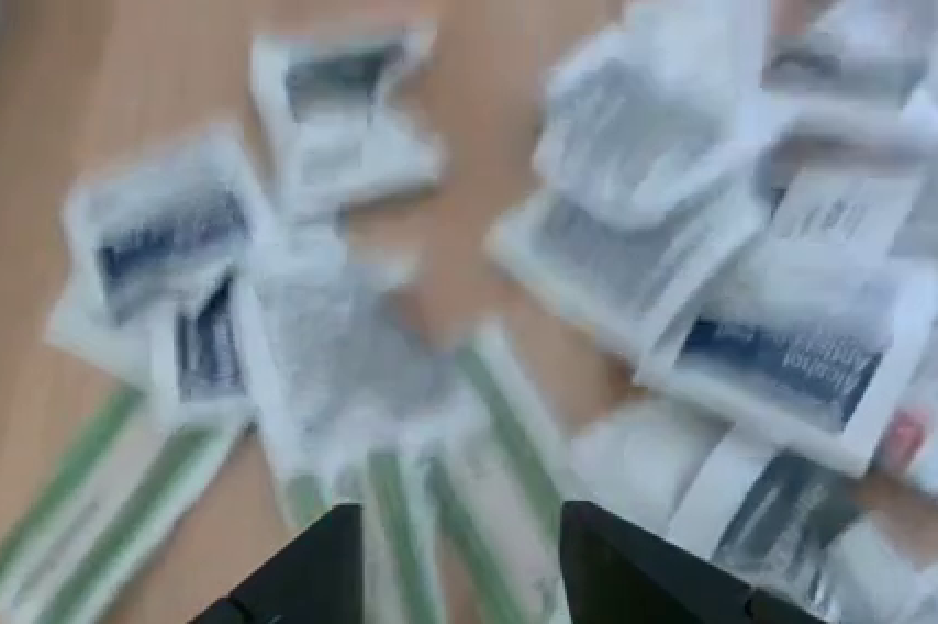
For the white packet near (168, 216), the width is 4.9cm.
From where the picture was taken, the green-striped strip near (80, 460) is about 16.0cm away.
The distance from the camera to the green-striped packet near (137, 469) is 15.8cm.
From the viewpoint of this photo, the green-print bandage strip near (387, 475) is 15.2cm away.
